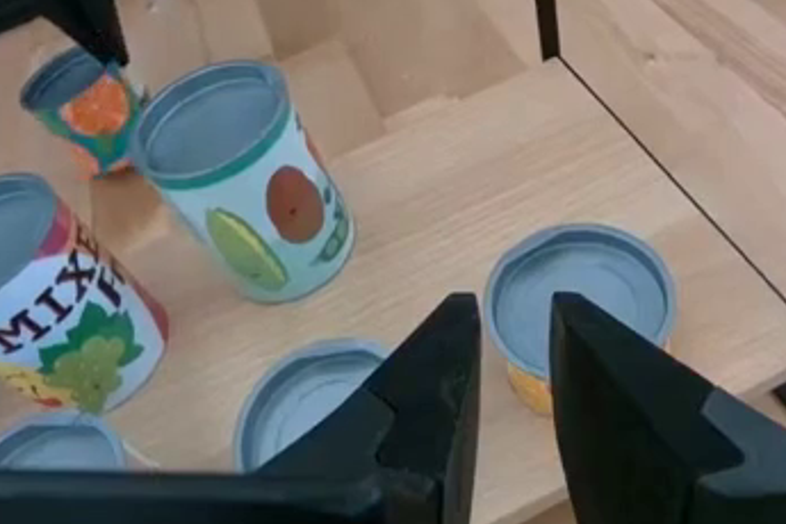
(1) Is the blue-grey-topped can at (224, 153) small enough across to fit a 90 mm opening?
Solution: Yes
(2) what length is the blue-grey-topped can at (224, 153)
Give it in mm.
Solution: 103
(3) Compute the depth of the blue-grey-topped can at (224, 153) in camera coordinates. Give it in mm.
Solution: 275
